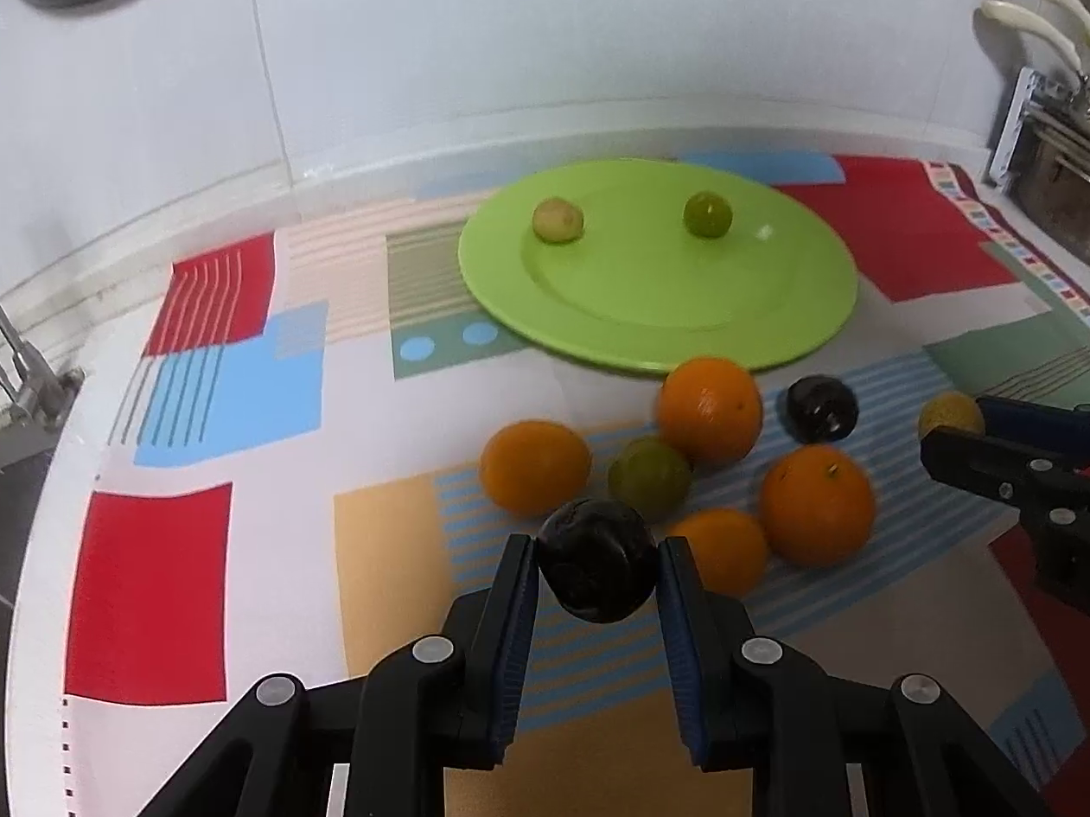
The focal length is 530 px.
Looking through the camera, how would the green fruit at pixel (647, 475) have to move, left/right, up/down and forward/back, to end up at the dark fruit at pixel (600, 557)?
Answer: 16mm left, then 10mm down, then 62mm back
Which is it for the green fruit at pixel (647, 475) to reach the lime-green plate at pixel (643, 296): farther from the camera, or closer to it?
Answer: farther
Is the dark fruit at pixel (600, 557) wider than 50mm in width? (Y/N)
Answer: N
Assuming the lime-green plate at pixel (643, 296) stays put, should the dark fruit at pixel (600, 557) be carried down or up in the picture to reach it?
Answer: up
